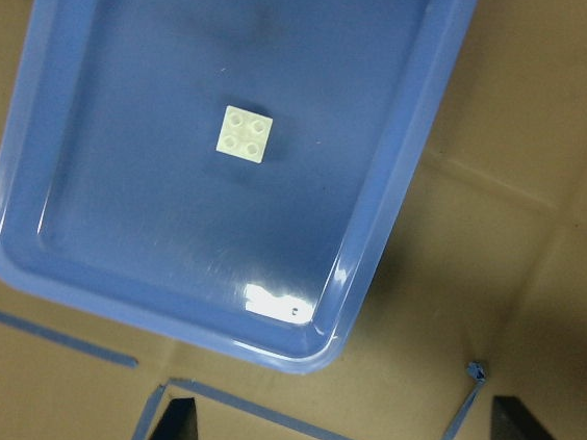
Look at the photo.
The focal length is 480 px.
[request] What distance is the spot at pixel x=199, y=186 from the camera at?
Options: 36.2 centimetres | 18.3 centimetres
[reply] 36.2 centimetres
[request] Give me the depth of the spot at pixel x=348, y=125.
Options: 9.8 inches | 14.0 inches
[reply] 14.0 inches
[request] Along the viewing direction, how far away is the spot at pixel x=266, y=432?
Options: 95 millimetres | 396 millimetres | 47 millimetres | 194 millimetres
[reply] 396 millimetres
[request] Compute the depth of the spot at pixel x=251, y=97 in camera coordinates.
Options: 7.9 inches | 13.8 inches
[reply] 13.8 inches
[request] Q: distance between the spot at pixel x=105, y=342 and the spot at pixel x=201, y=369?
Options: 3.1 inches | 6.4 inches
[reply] 3.1 inches
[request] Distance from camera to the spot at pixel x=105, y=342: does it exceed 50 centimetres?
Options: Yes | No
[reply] No
